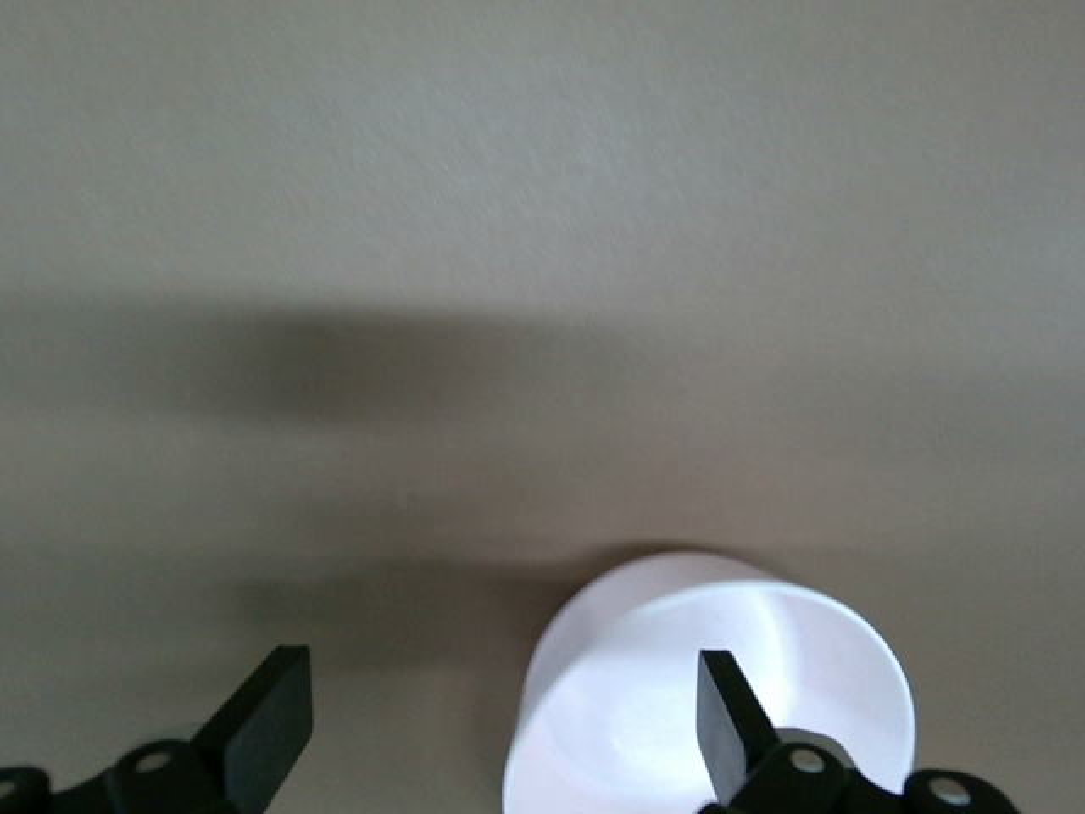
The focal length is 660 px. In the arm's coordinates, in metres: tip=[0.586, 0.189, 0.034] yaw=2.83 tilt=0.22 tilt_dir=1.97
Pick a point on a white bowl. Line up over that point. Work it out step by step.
White bowl: pixel (604, 741)
Going straight down, the gripper lands at: (495, 583)
Offset right in the image ≈ 0.035 m
Offset up in the image ≈ -0.062 m
Image right, in the arm's axes = (cos(yaw), sin(yaw)) = (cos(2.83), sin(2.83)) = (-0.952, 0.307)
Image up, in the arm's axes = (-sin(yaw), cos(yaw)) = (-0.307, -0.952)
Move = offset right · image right + offset up · image up = 0.035 · (-0.952, 0.307) + (-0.062) · (-0.307, -0.952) = (-0.014, 0.070) m
Target = tip + move = (0.586, 0.189) + (-0.014, 0.070) = (0.572, 0.259) m
Length of the move = √((-0.014)² + 0.070²) = 0.071 m
Lined up before the move (within 0.02 m)? 0.071 ≥ 0.02, so no
